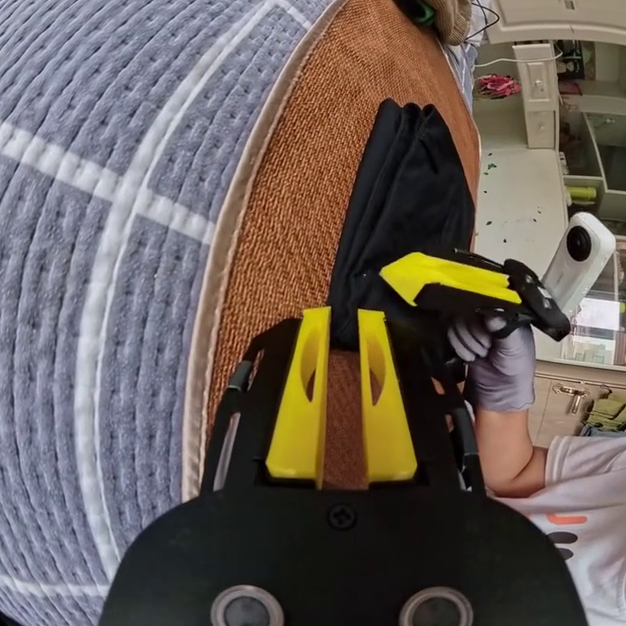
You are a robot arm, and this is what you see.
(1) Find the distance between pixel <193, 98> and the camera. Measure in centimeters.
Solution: That's 15.5 cm.
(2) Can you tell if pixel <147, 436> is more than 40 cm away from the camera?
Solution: no
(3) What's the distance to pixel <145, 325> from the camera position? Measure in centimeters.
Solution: The depth is 15.9 cm.
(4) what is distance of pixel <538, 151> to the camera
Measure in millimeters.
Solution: Close to 1833 mm.
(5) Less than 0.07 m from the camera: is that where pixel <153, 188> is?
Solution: no
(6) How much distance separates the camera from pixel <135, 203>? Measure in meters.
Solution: The depth is 0.145 m.
